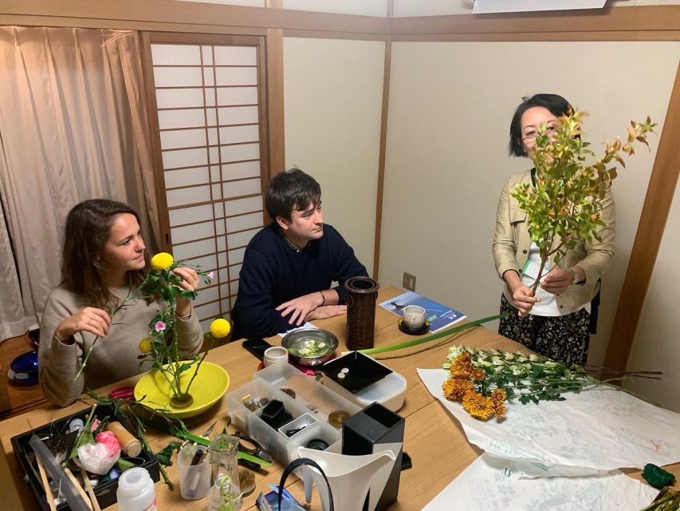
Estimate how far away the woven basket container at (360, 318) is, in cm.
170.8
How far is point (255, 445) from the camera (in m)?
1.239
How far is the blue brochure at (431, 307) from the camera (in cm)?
205.1
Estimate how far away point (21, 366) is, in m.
2.805
